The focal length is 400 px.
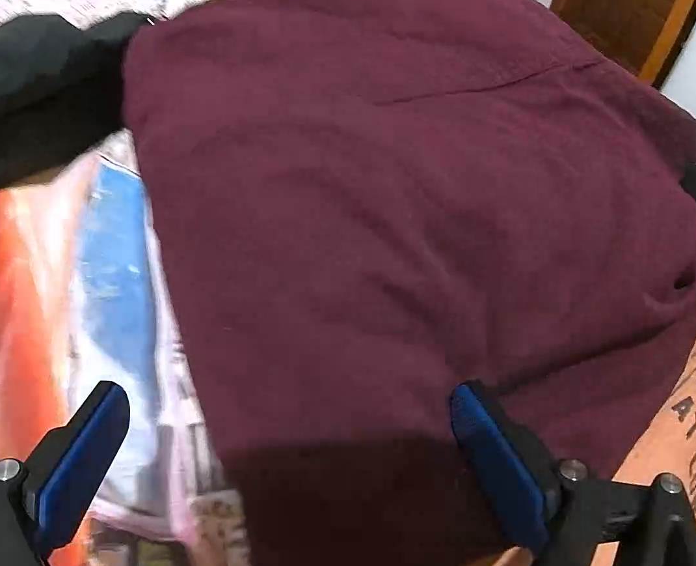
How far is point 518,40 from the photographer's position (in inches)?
6.48

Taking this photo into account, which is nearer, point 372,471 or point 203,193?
point 372,471

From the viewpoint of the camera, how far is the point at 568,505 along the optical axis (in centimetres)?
6.1

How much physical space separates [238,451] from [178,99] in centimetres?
15.5

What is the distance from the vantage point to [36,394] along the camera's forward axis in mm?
152

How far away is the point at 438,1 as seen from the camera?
0.553 ft

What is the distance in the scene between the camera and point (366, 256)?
0.433 feet

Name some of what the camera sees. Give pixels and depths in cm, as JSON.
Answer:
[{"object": "black garment", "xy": [2, 109], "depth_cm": 16.3}]

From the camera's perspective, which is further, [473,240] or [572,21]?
[572,21]

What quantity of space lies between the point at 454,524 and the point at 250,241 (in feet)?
0.37

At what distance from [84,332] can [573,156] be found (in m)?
0.24

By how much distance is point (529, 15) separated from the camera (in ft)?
0.56

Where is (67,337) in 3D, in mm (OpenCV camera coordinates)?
(-136, 28, 158)

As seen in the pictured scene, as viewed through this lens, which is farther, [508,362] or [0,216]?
[0,216]

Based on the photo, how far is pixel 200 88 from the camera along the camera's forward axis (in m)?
0.16

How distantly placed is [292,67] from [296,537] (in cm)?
18.5

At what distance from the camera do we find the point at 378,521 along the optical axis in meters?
0.10

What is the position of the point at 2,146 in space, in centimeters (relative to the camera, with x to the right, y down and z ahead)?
(-23.9, -9.7, 18.9)
